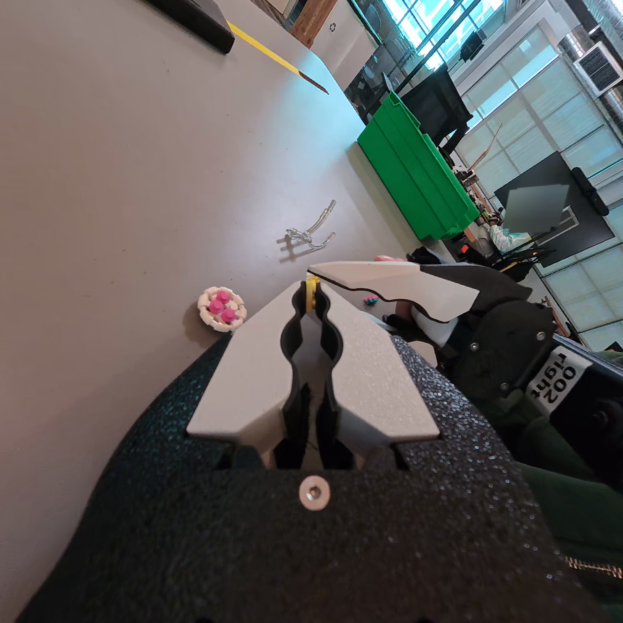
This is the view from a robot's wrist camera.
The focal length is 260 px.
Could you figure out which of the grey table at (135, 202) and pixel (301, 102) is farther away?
Pixel (301, 102)

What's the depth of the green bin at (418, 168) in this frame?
Approx. 20.1 in

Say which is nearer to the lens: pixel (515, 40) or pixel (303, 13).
Pixel (303, 13)

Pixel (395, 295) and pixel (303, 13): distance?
Approx. 157.0 in

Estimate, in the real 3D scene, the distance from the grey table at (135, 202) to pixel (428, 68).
Approx. 257.3 in

